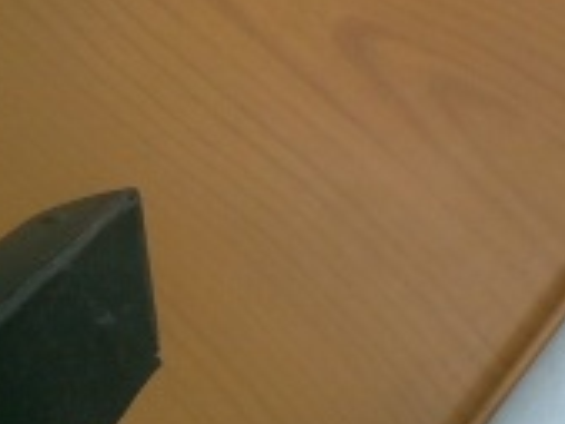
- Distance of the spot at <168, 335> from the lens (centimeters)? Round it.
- 20 centimeters.
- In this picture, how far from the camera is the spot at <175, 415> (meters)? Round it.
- 0.19 meters.
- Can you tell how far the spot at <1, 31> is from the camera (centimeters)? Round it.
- 27 centimeters.
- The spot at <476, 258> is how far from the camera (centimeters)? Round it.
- 19 centimeters.
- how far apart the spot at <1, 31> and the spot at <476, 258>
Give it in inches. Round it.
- 7 inches.
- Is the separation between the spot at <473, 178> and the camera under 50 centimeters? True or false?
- True.
